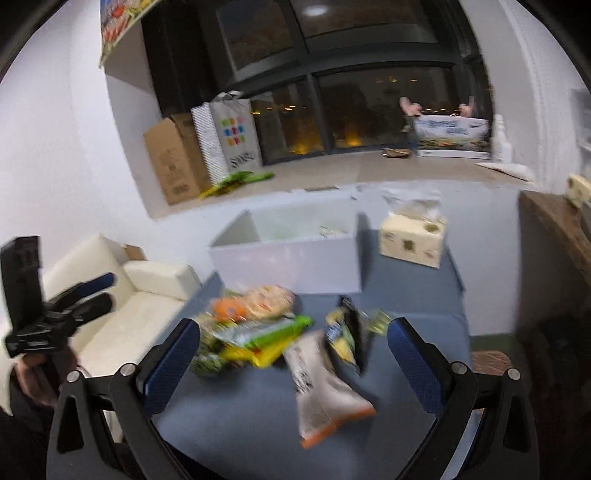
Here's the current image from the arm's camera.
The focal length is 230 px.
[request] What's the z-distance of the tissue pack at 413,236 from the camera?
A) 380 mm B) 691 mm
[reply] A
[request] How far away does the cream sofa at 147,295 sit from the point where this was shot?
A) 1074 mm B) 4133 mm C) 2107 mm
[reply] A
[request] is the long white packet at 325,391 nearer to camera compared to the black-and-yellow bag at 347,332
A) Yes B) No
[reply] A
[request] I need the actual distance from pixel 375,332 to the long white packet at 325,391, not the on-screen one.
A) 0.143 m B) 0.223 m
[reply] A
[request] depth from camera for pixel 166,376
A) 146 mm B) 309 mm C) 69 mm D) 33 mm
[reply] C
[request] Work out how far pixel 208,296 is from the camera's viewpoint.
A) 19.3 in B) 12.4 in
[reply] A
